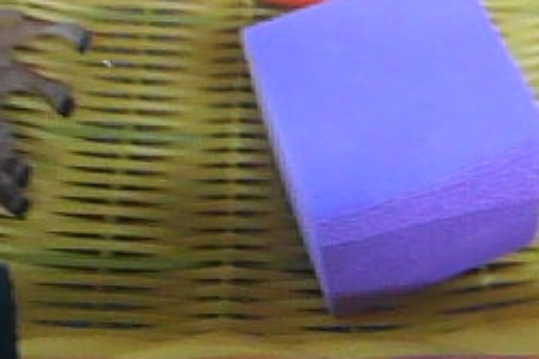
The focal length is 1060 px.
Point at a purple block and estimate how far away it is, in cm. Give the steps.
Position in the image: (410, 139)
Edges: (283, 175), (528, 89)
Size in the image = √((528 − 283)² + (175 − 89)²) = 260 px
Real size ≈ 6.1 cm
Distance = focal length × real size ÷ size in the image = 1060 × 6.1 ÷ 260 = 24.9 cm
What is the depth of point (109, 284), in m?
0.28
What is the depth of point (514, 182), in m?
0.25
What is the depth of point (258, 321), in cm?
27.8
